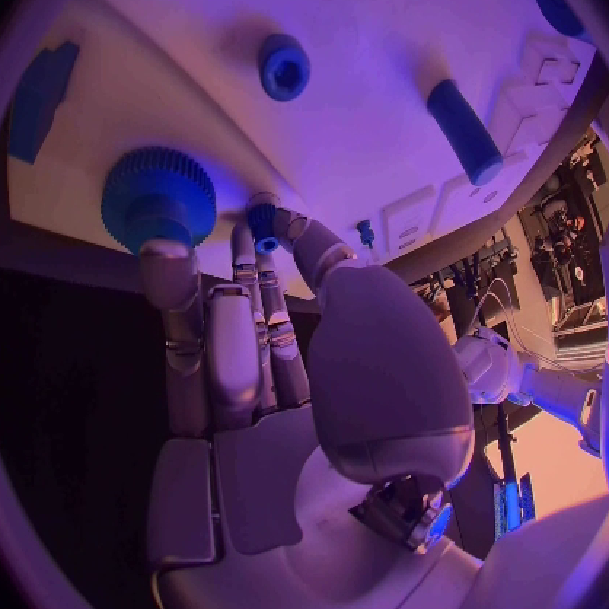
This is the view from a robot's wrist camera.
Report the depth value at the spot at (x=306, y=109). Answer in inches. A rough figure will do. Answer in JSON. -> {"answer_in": 2}
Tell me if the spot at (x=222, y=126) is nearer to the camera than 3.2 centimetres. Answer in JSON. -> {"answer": false}
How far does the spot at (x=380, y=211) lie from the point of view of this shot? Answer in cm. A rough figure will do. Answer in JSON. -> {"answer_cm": 16}
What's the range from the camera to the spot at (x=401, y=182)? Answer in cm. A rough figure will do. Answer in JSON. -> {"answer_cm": 13}
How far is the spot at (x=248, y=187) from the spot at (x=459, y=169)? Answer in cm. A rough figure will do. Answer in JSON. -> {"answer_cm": 17}
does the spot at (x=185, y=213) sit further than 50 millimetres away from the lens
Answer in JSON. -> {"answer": true}
